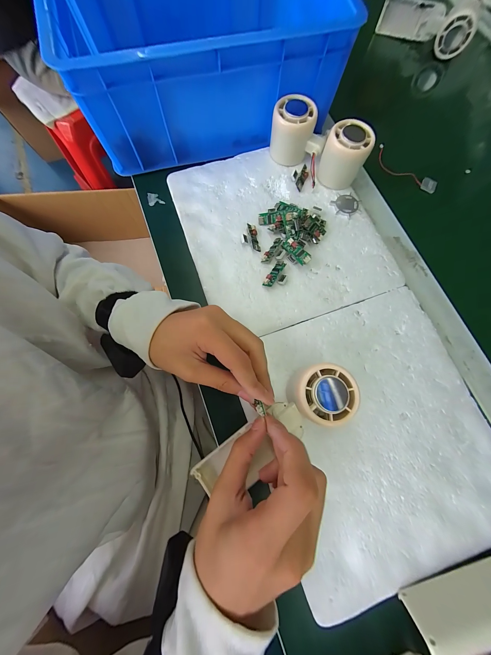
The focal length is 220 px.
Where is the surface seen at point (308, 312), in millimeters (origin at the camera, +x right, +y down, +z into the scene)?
(78, -19, 273)

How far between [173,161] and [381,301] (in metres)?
0.36

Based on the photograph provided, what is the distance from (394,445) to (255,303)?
217 millimetres

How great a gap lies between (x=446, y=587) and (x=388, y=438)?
0.12 metres

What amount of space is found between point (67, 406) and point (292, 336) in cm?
23.9

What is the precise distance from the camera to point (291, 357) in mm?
259

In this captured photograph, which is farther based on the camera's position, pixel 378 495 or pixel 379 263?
pixel 379 263

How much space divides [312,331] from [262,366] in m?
0.10

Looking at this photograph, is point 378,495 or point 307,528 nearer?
point 307,528

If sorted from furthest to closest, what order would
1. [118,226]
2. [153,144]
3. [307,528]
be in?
[118,226] → [153,144] → [307,528]

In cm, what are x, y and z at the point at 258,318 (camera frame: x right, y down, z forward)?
(1.6, -1.1, 27.0)

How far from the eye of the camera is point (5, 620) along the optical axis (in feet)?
0.43

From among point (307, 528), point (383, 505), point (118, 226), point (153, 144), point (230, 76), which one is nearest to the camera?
point (307, 528)

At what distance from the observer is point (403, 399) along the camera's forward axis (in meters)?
0.25

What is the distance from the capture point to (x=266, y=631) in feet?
0.47

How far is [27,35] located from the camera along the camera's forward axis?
0.58 m

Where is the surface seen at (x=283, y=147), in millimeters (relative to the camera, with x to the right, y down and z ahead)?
(54, -254, 311)

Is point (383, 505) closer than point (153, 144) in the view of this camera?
Yes

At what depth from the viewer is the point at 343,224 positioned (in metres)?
0.30

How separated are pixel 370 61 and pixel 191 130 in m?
0.48

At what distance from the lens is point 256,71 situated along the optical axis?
0.26m

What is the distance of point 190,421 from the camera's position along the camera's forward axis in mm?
365

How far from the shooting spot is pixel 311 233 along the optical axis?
283 mm
